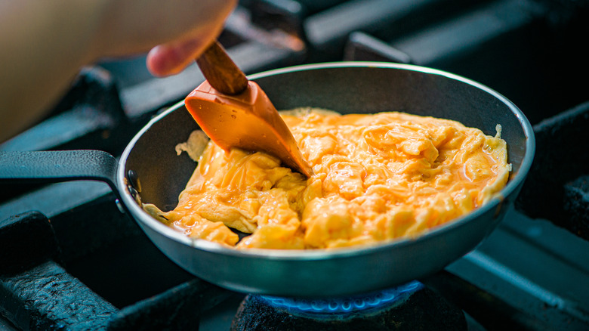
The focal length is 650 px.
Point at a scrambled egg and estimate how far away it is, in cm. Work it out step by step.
Position in the image: (345, 182)
Edge pixels: (146, 209), (505, 158)
Apparent size = √((505 − 146)² + (209 − 158)²) = 363 px
Actual size ≈ 17.6 cm
Distance = focal length × actual size / apparent size = 650 × 17.6 / 363 = 31.5 cm
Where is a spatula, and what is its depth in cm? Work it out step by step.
Position in the image: (239, 111)
Edge pixels: (197, 58), (307, 176)
Apparent size = √((307 − 197)² + (176 − 58)²) = 161 px
Actual size ≈ 7.6 cm
Distance = focal length × actual size / apparent size = 650 × 7.6 / 161 = 30.7 cm
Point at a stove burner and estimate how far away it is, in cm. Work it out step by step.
Position in the image: (345, 303)
Edge pixels: (262, 298), (422, 286)
Apparent size = √((422 − 262)² + (298 − 286)²) = 160 px
Actual size ≈ 7.3 cm
Distance = focal length × actual size / apparent size = 650 × 7.3 / 160 = 29.7 cm
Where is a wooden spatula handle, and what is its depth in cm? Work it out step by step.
Position in the image: (221, 70)
Edge pixels: (205, 51), (240, 92)
Apparent size = √((240 − 205)² + (92 − 51)²) = 54 px
Actual size ≈ 2.5 cm
Distance = focal length × actual size / apparent size = 650 × 2.5 / 54 = 30.1 cm
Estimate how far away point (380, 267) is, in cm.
24.2
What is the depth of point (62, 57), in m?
0.228
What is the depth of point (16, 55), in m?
0.220
